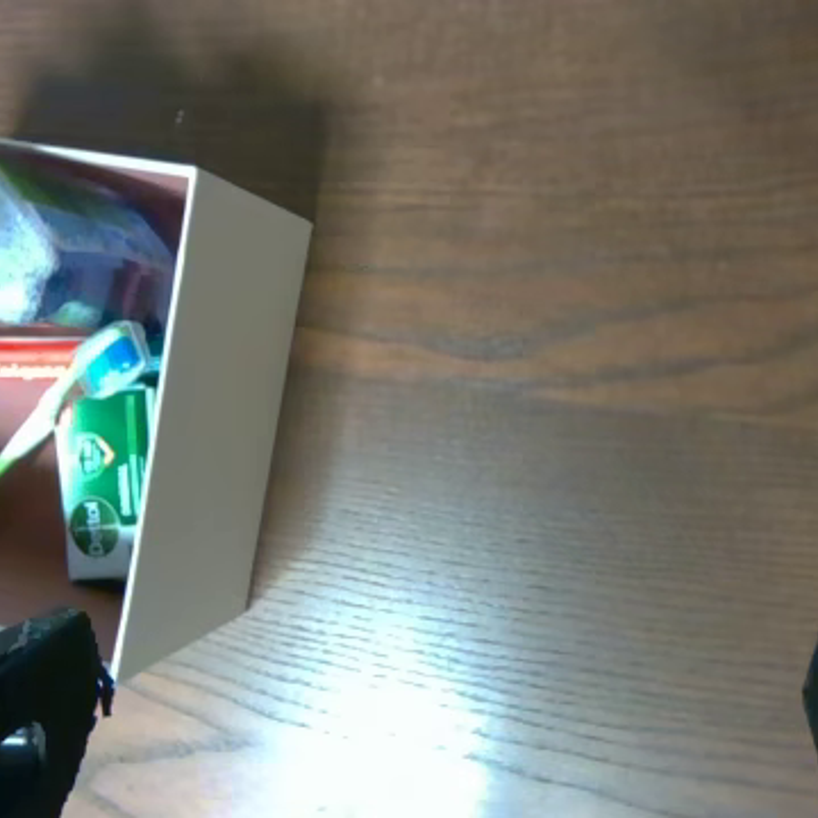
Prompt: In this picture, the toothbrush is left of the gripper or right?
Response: left

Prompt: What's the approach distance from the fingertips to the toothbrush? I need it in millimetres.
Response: 217 millimetres

